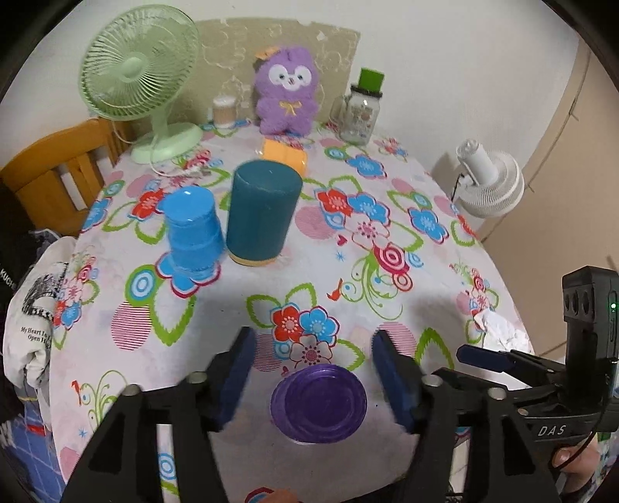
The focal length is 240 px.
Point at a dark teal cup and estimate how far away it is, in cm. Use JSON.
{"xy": [262, 213], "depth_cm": 20.0}
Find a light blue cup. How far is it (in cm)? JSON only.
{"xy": [192, 228], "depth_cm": 20.1}
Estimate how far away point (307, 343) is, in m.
0.228
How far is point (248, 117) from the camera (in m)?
0.501
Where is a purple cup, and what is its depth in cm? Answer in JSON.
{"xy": [318, 402], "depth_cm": 12.8}
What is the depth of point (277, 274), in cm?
26.6
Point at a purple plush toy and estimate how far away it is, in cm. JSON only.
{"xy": [288, 91], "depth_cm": 39.0}
